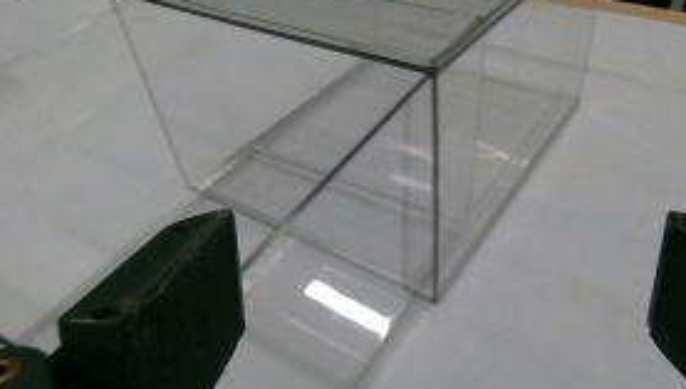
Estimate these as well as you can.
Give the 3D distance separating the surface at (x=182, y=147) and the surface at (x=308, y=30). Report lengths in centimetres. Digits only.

12.9

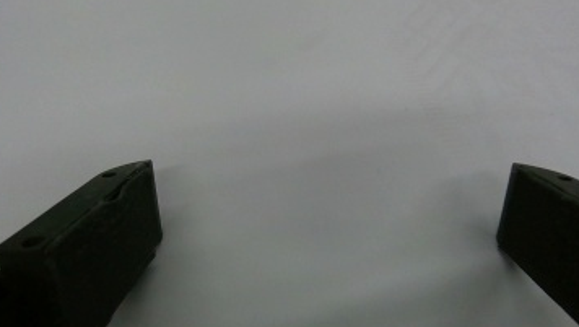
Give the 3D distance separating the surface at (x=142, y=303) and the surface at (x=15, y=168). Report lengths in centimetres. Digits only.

6.5

